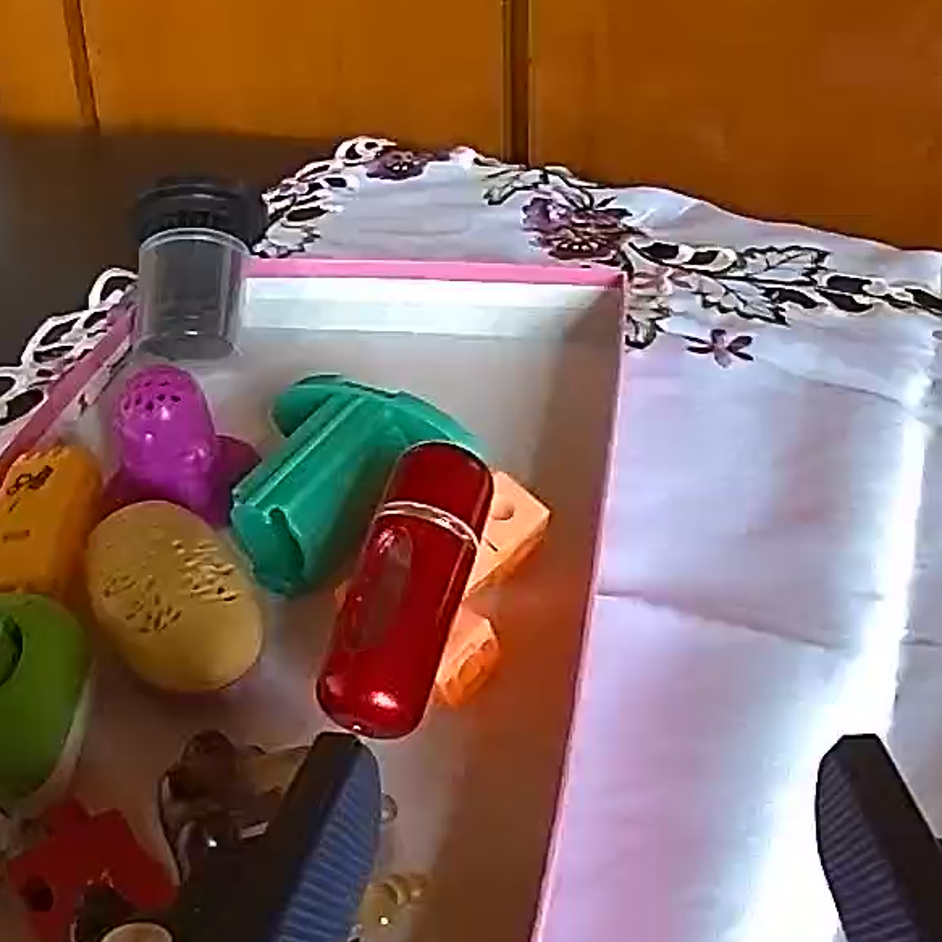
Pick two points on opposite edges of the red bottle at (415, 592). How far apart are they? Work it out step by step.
Actual size ≈ 2.7 cm
Edge pixels: (351, 571), (461, 608)
Apparent size = sqrt((461 - 351)^2 + (608 - 571)^2) = 116 px
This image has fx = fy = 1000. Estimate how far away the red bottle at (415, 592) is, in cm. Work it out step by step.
Depth = focal length * actual size / apparent size = 1000 * 2.7 / 116 = 23.3 cm
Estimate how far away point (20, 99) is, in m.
0.715
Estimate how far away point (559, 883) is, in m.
0.208
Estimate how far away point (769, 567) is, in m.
0.294
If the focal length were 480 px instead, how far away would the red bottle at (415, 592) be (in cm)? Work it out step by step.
Depth = focal length * actual size / apparent size = 480 * 2.7 / 116 = 11.2 cm
